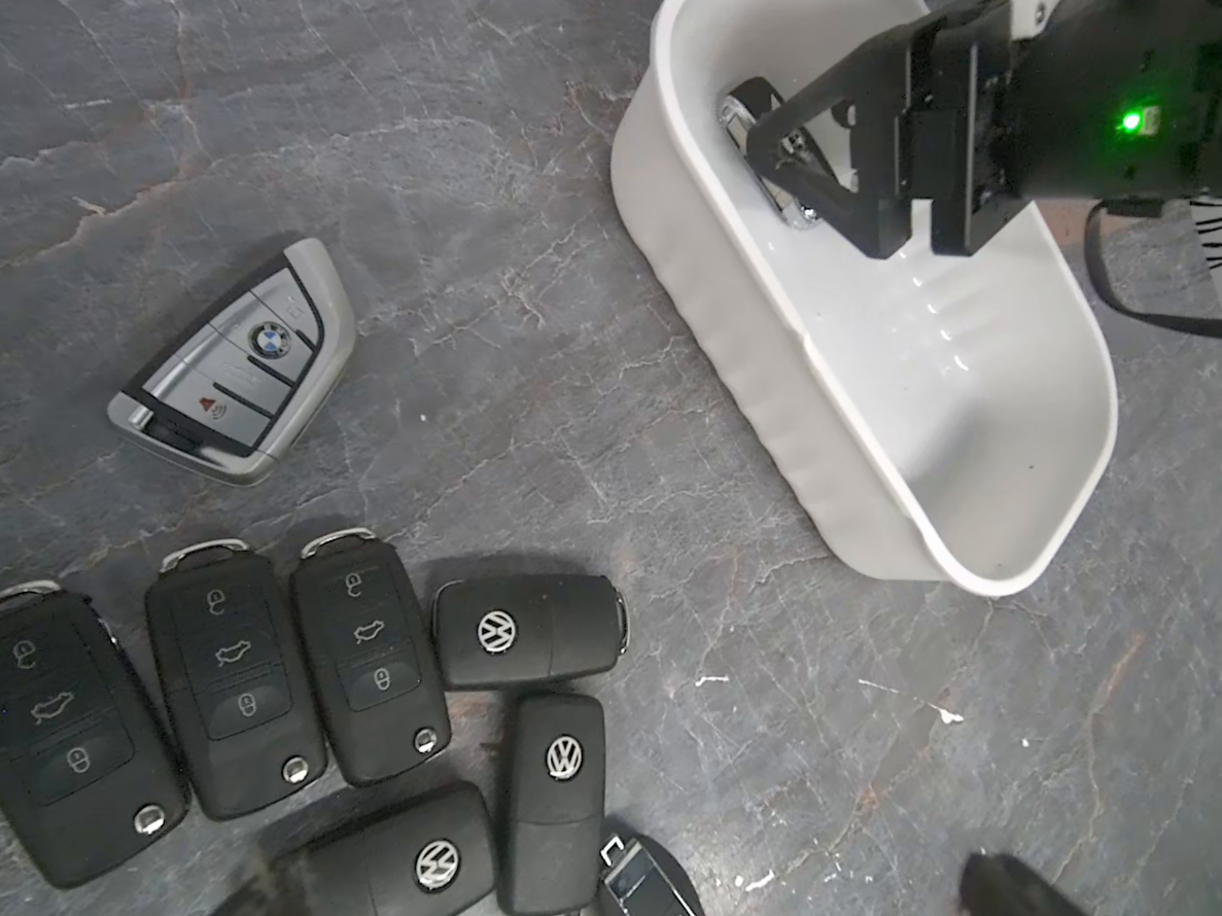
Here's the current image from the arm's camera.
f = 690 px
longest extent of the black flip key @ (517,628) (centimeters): 6.5
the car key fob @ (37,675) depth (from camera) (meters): 0.166
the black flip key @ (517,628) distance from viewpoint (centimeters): 22.3
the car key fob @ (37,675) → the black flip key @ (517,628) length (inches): 4.7
